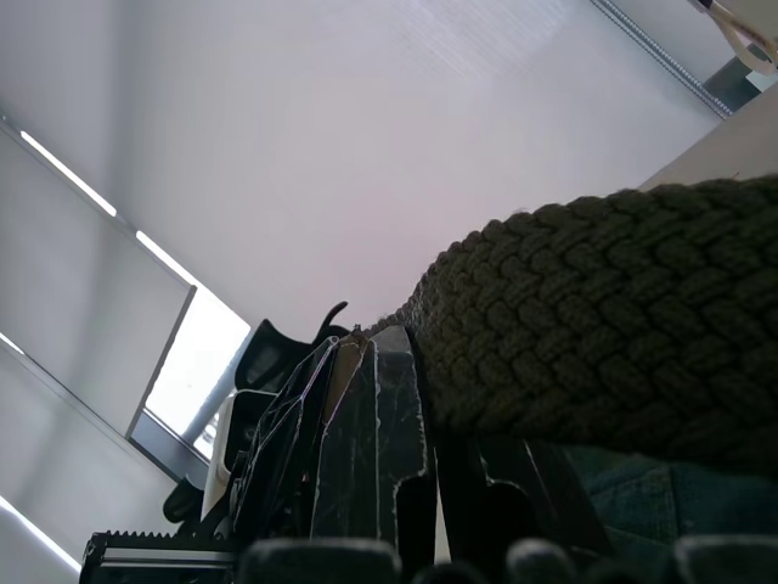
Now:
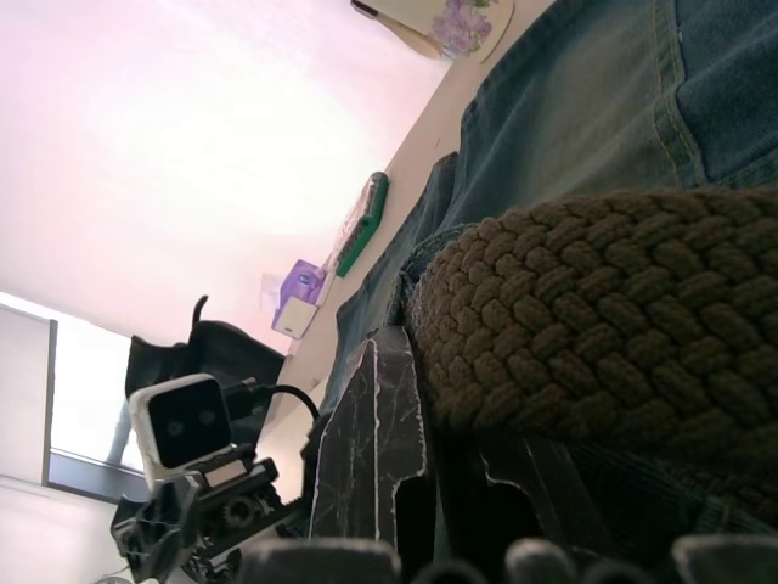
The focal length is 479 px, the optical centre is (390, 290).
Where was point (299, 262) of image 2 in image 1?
hidden
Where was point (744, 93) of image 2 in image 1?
out of view
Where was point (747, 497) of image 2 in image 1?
on the gripper
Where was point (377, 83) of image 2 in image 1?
[614, 122]
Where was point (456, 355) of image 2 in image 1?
on the gripper
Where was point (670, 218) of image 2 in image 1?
on the gripper
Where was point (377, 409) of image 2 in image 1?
on the gripper
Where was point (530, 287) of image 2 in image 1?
on the gripper
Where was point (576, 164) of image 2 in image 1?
out of view
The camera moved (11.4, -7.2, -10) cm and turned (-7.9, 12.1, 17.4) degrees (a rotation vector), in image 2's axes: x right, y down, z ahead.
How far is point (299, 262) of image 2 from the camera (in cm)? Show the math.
Match in image 1: hidden, so can't triangulate
Depth by eye ≈ 93.8 cm
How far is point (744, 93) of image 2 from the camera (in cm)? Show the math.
Match in image 1: out of view, so can't triangulate
Depth by eye ≈ 16.0 cm
